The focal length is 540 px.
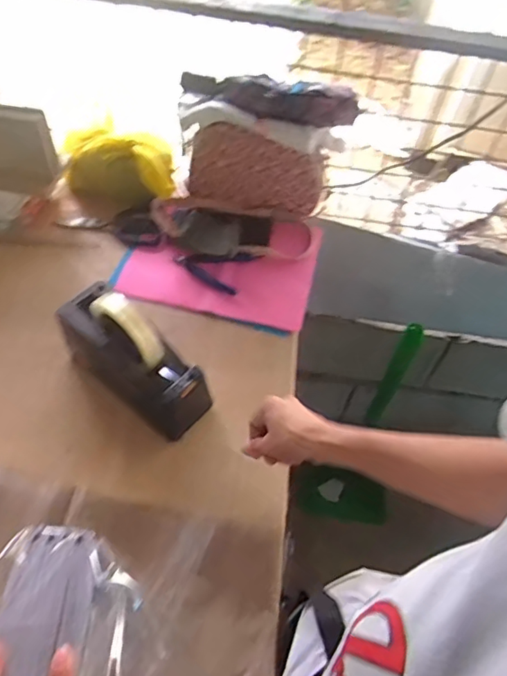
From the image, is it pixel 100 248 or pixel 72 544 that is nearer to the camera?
pixel 72 544

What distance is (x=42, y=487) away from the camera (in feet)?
2.075

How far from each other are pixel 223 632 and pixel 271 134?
67.0cm

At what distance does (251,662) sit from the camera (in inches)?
22.18

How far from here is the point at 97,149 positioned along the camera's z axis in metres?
0.863

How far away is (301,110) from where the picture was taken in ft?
2.756

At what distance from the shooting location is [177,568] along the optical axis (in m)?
0.585

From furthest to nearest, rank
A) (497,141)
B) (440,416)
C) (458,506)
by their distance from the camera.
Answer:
(440,416), (497,141), (458,506)

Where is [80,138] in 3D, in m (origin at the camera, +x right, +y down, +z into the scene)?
(-0.278, -0.321, 0.869)

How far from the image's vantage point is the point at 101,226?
34.72 inches

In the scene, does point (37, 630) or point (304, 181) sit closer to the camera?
point (37, 630)

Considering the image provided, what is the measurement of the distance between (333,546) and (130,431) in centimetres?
96.8

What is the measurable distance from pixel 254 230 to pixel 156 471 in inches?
16.33

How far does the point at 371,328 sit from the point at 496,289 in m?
0.304

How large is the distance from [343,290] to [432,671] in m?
1.019

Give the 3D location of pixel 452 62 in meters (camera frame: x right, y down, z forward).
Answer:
(0.300, -0.415, 0.814)

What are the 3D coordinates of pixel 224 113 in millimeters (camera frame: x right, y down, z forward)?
(-44, -335, 805)

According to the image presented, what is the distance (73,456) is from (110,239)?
1.220 ft

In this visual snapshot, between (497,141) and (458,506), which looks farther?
(497,141)

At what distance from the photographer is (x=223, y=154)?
853mm

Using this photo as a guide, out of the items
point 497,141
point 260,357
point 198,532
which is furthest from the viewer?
point 497,141

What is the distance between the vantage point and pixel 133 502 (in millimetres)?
616

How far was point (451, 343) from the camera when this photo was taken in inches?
51.35
